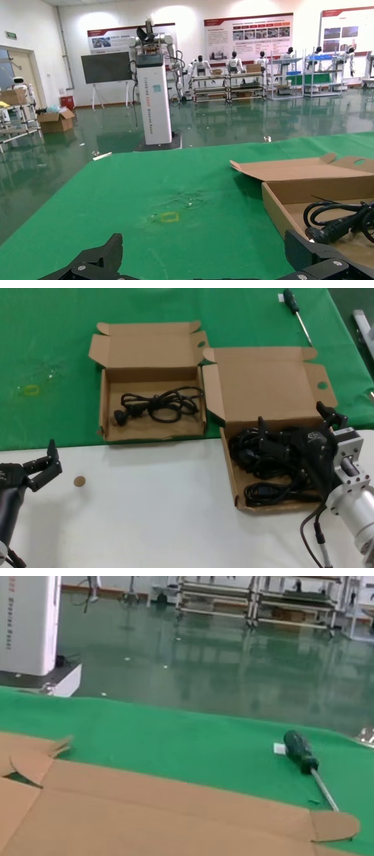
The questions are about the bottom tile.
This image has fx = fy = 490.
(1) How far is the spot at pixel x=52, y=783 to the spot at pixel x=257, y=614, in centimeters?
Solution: 591.3 cm
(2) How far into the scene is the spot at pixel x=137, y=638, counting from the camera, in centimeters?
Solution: 484.3 cm
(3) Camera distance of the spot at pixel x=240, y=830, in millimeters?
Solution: 476 mm
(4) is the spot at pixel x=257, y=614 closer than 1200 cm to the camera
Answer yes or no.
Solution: yes
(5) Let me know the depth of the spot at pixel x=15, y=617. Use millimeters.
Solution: 2385 mm
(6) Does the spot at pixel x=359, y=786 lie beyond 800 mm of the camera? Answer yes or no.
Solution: no
